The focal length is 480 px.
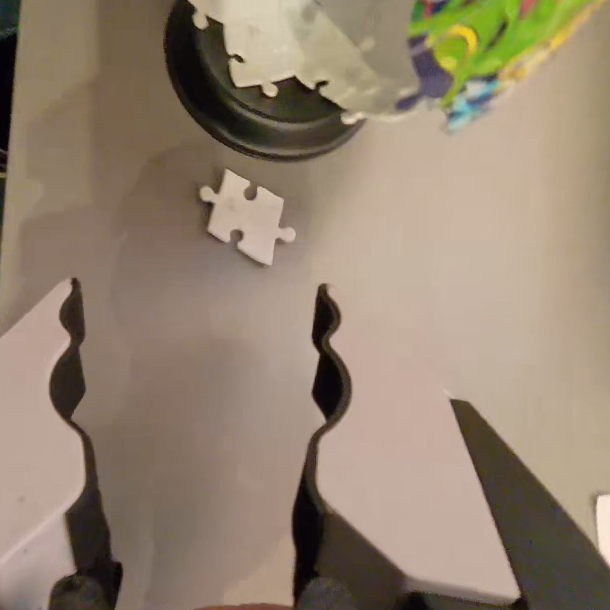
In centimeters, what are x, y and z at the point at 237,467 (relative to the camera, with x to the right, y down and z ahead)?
(-2.6, 6.0, 17.3)

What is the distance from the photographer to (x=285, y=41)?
0.150 meters

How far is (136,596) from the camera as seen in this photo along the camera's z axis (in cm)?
15.1

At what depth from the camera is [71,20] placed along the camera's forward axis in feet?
0.594

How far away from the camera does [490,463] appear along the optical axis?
0.279ft

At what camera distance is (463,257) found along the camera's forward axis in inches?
8.84

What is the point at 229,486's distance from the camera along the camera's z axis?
170mm

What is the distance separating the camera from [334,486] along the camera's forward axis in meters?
0.075

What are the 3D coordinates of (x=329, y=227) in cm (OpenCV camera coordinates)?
(0.7, -3.1, 20.5)

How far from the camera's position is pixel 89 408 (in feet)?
0.516

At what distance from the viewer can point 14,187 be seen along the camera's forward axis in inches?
6.35
